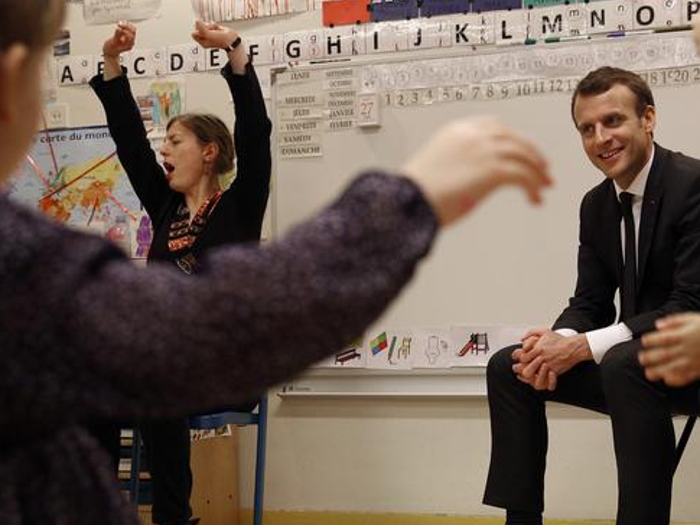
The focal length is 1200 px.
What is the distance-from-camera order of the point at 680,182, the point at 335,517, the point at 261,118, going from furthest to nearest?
the point at 335,517 > the point at 261,118 > the point at 680,182

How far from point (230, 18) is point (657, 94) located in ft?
5.28

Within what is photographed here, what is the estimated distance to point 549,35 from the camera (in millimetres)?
4098

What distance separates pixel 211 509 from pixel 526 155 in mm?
3524

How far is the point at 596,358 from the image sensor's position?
3053mm

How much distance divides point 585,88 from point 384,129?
43.4 inches

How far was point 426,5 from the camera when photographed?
4264 millimetres

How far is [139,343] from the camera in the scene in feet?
2.59

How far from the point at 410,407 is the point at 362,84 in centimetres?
116

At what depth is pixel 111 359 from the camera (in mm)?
791

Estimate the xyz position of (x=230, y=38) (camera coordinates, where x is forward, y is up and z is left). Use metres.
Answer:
(3.55, 0.66, 0.35)

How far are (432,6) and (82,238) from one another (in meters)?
3.58

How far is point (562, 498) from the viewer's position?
4015mm

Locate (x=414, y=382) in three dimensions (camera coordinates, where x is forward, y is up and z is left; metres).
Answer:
(4.18, -0.42, -0.23)

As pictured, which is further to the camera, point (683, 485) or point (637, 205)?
point (683, 485)

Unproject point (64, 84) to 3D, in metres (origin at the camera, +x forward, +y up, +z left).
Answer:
(4.74, 0.71, 1.13)

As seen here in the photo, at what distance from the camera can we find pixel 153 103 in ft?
15.0

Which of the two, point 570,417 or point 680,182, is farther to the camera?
point 570,417

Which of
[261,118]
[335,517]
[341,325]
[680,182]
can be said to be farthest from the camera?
[335,517]

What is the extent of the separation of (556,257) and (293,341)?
331cm

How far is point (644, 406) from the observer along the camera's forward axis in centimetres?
284

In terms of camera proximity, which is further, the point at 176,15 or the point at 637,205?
the point at 176,15

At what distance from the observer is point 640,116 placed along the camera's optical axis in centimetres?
321
